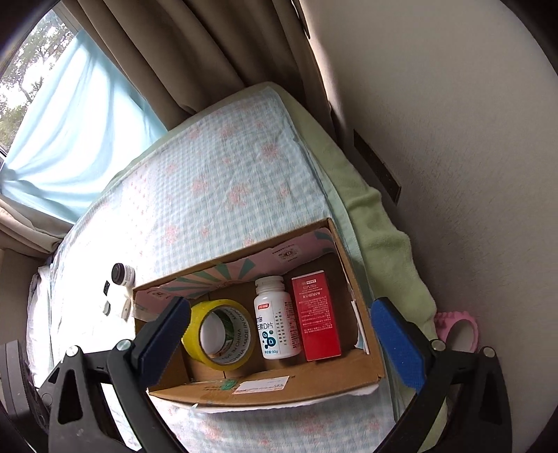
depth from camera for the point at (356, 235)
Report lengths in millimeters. About 275 mm
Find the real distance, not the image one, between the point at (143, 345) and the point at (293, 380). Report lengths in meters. About 0.174 m
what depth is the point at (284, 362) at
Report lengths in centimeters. About 24.0 cm
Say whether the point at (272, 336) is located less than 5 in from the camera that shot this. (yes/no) No
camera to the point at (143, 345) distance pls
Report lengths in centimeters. About 6.2 cm
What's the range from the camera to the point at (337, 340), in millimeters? About 201 mm
